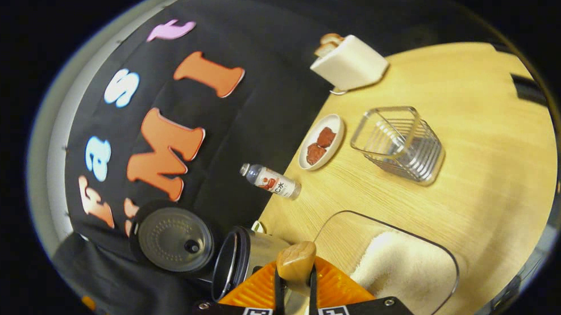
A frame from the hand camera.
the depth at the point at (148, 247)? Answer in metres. About 0.301m
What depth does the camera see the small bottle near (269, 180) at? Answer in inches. About 19.9in
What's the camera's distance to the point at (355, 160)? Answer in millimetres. About 386mm
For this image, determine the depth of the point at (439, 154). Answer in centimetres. About 17.1cm
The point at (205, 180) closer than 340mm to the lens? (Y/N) N
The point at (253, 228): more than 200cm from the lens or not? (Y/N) N
